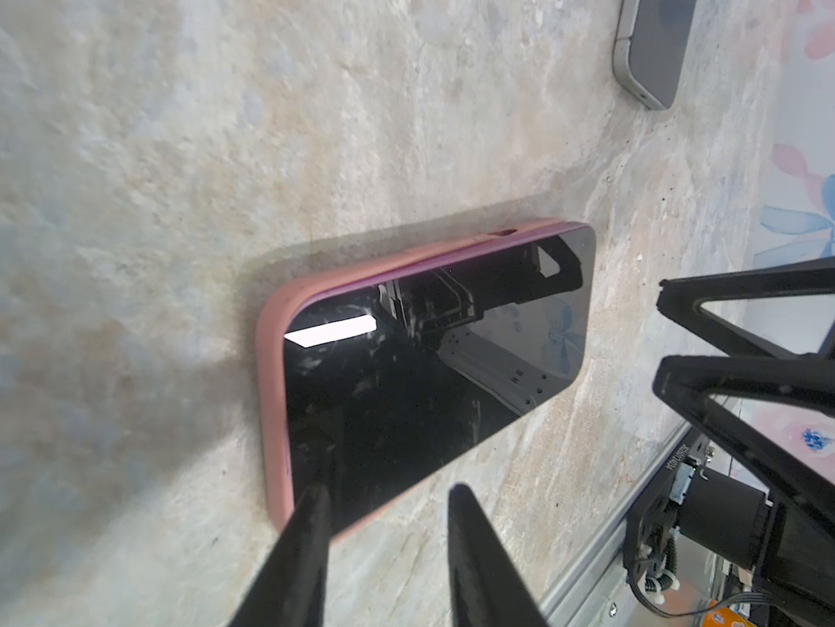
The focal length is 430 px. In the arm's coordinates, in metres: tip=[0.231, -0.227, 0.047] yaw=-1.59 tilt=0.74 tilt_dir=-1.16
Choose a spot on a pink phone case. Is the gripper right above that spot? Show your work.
Pink phone case: pixel (315, 287)
Where the gripper would land: (320, 452)
Gap right in the picture: about 0.000 m
Gap up in the picture: about 0.042 m
Picture right, in the arm's axes = (cos(yaw), sin(yaw)) = (cos(-1.59), sin(-1.59)) = (-0.019, -1.000)
Picture up, in the arm's axes = (-sin(yaw), cos(yaw)) = (1.000, -0.019)
Move = gap right * picture right + gap up * picture up = 0.000 * (-0.019, -1.000) + 0.042 * (1.000, -0.019) = (0.042, -0.001) m
Target = tip + move = (0.231, -0.227) + (0.042, -0.001) = (0.273, -0.228) m
Length of the move = sqrt(0.042^2 + (-0.001)^2) = 0.042 m
Lined up (within 0.02 m)? 0.042 >= 0.02, so no
